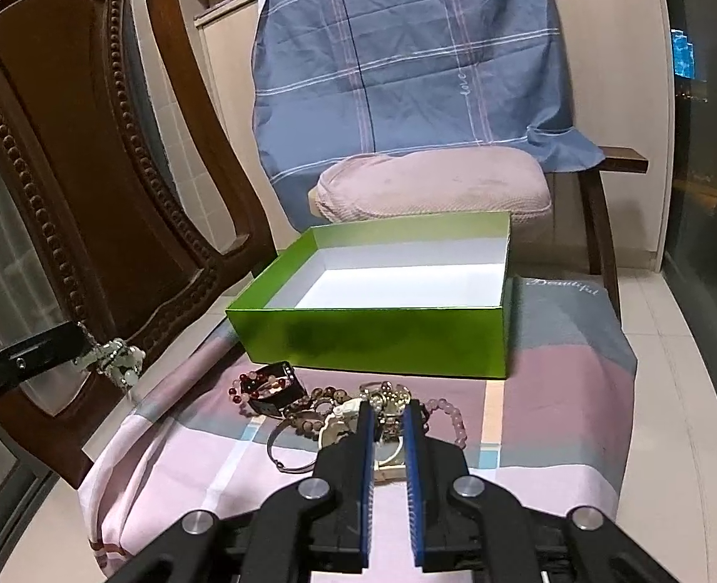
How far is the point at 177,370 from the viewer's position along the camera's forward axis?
371 mm

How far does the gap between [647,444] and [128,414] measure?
0.880m

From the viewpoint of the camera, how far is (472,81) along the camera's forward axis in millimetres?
937

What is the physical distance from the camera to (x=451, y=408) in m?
0.287

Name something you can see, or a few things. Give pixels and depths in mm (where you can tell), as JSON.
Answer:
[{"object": "box", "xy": [371, 340], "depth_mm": 329}, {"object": "blue plaid cloth", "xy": [410, 52], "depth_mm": 947}, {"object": "carved brown wooden chair", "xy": [66, 159]}]

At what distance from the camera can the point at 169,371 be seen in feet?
1.306

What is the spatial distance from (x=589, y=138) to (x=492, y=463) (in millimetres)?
1064

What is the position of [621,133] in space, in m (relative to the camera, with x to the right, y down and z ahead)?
(0.755, -0.482, 0.866)

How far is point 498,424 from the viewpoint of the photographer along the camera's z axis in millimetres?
265

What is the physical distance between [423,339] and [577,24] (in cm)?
105.5

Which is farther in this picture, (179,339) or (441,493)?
(179,339)

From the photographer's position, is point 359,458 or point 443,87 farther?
point 443,87

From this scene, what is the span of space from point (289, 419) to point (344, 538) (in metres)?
0.266

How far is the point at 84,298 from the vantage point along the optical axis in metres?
0.296

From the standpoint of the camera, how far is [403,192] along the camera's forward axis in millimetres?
550

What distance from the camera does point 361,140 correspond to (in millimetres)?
1059

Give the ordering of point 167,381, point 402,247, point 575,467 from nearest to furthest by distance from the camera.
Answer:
point 575,467 < point 167,381 < point 402,247

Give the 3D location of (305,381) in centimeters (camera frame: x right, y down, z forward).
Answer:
(-5.3, 8.7, 36.9)
